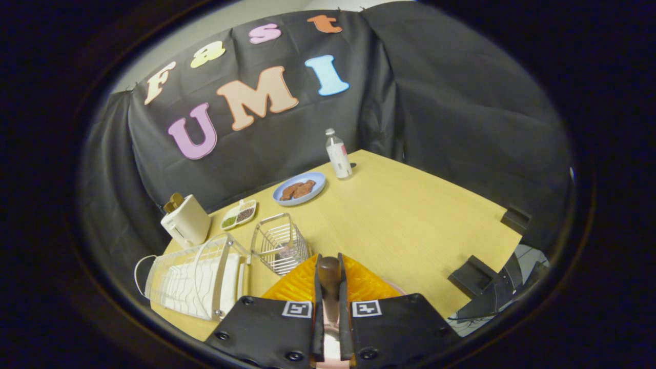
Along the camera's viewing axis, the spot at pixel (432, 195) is 0.370 metres out.
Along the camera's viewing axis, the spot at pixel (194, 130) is 0.617 metres out.
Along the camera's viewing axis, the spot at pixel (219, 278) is 0.216 metres out.
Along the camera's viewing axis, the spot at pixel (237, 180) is 0.815 metres out.
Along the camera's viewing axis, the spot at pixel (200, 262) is 0.352 metres out.
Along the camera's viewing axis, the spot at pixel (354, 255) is 0.299 metres out.
